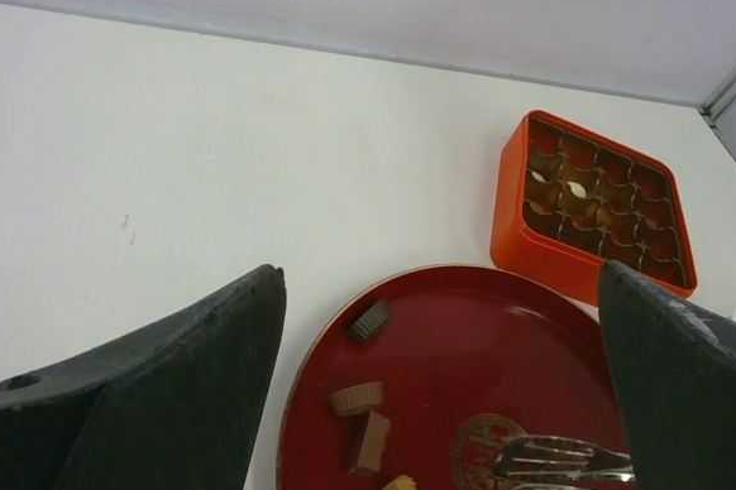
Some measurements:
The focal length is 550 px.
To get the red plate at pixel (484, 356) more centred, should the arm rotate the camera a bit left?
a: no
b: yes
=> a
Reading the photo left to right like a line of English text, do you come to the red plate at pixel (484, 356) after or before the photo's centre?
a: after
b: before
=> a
Would nudging the camera leftward bring the gold emblem at pixel (488, 431) closer to the middle of the view?
a: yes
b: no
=> b
